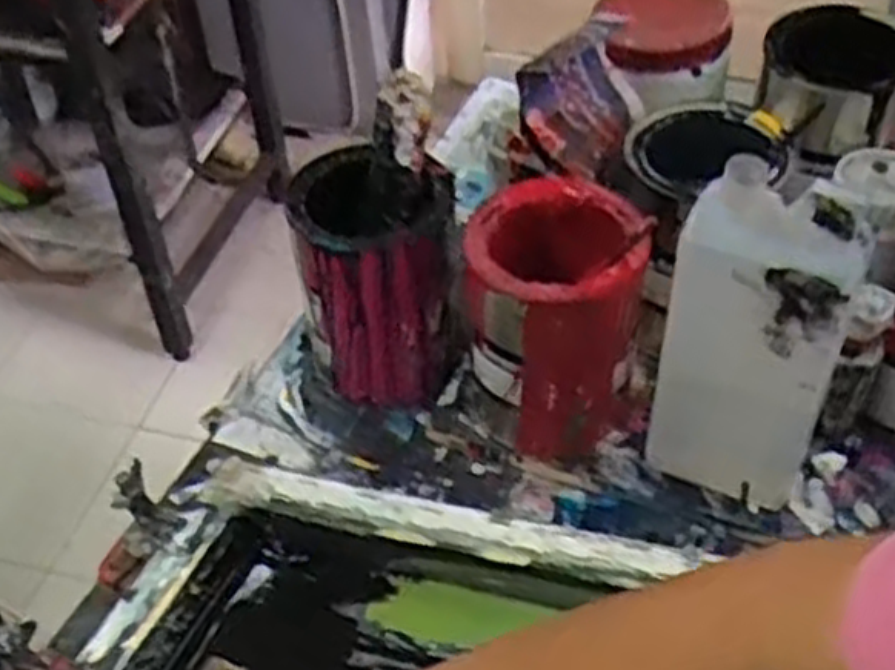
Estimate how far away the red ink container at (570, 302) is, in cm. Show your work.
Endpoints: (577, 177), (523, 456)
Real size ≈ 18.3 cm
Size in the image = sqrt((577 - 523)^2 + (456 - 177)^2) = 284 px
Focal length ≈ 1120 px
Depth = focal length * real size / size in the image = 1120 * 18.3 / 284 = 72.2 cm
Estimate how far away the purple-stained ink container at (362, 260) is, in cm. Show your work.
Endpoints: (360, 143), (414, 407)
Real size ≈ 18.6 cm
Size in the image = sqrt((414 - 360)^2 + (407 - 143)^2) = 269 px
Depth = focal length * real size / size in the image = 1120 * 18.6 / 269 = 77.4 cm
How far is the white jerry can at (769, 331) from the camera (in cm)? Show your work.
Endpoints: (763, 160), (661, 473)
Real size ≈ 18.7 cm
Size in the image = sqrt((763 - 661)^2 + (473 - 160)^2) = 329 px
Depth = focal length * real size / size in the image = 1120 * 18.7 / 329 = 63.7 cm
